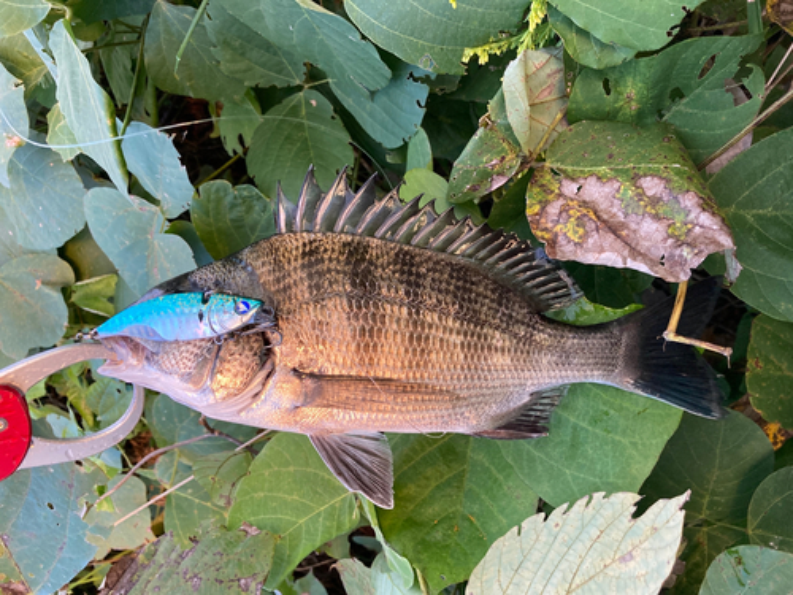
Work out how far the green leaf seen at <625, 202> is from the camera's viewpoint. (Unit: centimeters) 37 centimeters
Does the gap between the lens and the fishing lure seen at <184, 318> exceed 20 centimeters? Yes
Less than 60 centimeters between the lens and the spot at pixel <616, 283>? Yes
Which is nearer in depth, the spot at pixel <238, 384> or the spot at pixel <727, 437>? The spot at pixel <238, 384>
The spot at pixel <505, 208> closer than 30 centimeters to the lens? No
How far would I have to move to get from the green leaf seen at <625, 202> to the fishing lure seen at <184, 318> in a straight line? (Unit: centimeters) 22 centimeters
